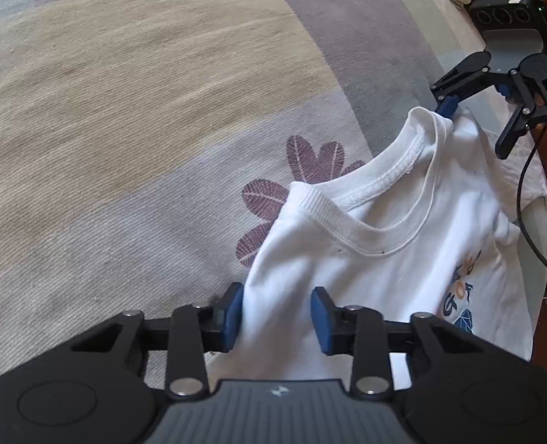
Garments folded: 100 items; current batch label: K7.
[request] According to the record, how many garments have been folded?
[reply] The record states that 100 garments have been folded.
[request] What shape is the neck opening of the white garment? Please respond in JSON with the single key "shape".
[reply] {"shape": "round"}
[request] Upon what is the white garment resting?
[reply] On a patterned fabric surface
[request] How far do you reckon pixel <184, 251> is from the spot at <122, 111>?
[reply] 68mm
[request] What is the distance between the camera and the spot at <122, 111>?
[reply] 121mm
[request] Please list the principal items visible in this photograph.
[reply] White shirt, patterned fabric, black grippers, dark cable
